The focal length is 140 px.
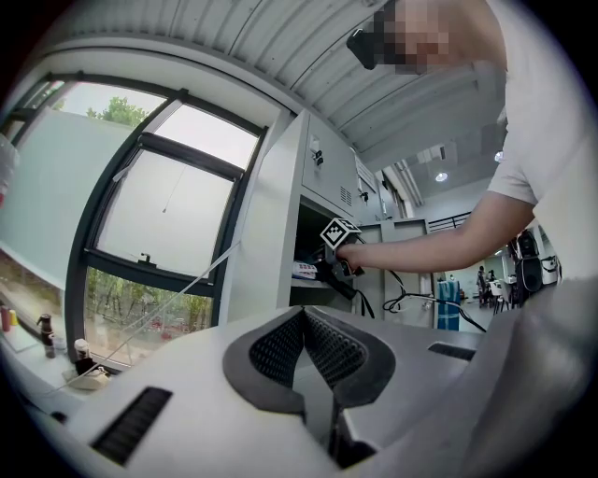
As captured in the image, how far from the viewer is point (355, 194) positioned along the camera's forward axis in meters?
0.559

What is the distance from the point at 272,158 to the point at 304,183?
35.5 cm

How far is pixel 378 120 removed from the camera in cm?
125.2

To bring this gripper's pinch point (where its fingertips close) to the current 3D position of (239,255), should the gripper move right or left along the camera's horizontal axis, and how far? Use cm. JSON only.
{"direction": "left", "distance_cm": 26.8}

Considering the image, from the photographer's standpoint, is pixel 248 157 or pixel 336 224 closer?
pixel 336 224

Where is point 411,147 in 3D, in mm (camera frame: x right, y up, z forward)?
(1292, 1070, 1219)

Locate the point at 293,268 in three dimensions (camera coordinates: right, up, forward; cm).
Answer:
(-1.7, -7.6, 35.1)

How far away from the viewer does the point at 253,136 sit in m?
1.185

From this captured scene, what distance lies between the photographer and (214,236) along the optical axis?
829 millimetres

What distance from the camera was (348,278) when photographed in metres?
0.351

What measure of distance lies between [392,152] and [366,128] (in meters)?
0.440

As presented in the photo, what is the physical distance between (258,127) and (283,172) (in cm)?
127.5

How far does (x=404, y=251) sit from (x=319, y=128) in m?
0.566

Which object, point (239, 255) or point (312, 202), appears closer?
point (312, 202)

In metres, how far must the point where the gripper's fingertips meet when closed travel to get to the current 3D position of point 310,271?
0.267

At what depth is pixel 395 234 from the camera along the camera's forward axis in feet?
1.358

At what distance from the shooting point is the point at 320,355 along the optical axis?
8.3 cm

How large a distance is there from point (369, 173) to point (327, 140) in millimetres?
380

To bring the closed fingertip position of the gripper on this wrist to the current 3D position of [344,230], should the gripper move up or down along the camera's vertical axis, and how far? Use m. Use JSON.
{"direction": "up", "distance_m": 0.075}

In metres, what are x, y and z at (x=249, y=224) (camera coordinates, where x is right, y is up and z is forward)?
(-0.221, 0.060, 0.582)

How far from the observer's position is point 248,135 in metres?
1.147

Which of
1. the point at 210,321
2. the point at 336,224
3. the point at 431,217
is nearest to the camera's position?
the point at 336,224

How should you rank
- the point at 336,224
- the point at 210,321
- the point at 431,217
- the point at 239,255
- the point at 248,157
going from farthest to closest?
the point at 431,217
the point at 248,157
the point at 210,321
the point at 239,255
the point at 336,224

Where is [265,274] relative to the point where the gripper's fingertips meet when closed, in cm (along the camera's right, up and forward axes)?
(-9.0, -3.1, 21.3)

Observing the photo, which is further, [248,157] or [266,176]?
[248,157]

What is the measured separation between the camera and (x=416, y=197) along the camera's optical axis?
4.857 meters

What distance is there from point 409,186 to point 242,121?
580.7 cm
